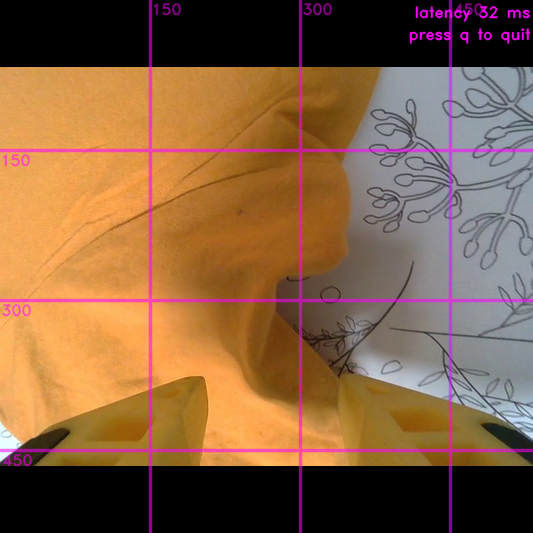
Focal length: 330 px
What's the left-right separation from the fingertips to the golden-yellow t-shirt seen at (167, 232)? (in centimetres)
Approximately 3.7 cm to the left.

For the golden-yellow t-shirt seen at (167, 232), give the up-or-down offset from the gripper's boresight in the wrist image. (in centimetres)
Target offset 3.3 cm up.

